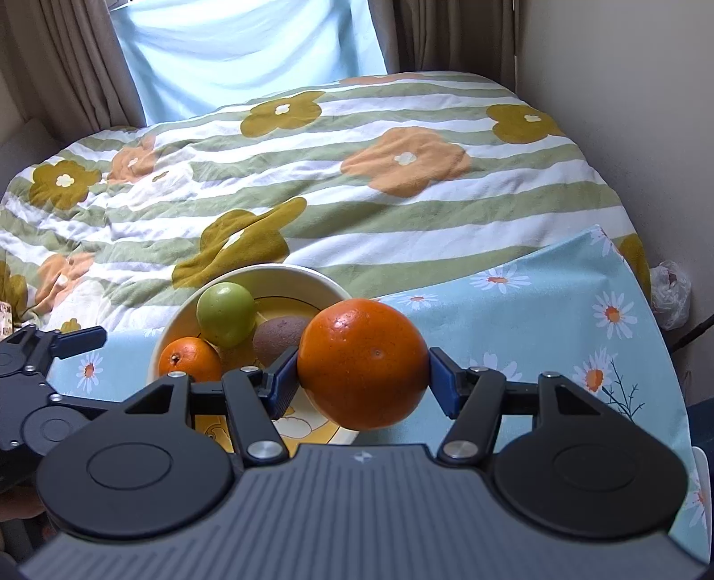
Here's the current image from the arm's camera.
Determine whether pixel x=229, y=285 is positioned farther from the camera than pixel x=187, y=395.
Yes
Along the viewing direction, how far away is pixel x=381, y=44? Use a full sentence.
Along the camera's viewing axis, pixel x=381, y=44 is 1133 mm out.
Along the viewing direction, how far away is pixel x=417, y=305? Use a full sentence.
In this image, the depth of pixel x=417, y=305 is roughly 300 mm.
What distance separates pixel x=285, y=304 from the camera? Use a full sentence.
The distance between the lens and pixel x=285, y=304 is 304 mm.
Looking at this photo, what's the depth of pixel x=337, y=202? Use a full sentence.
Pixel x=337, y=202 is at a depth of 638 mm.
Can you tell if pixel x=404, y=398 is more than 70 mm away from the camera?
Yes
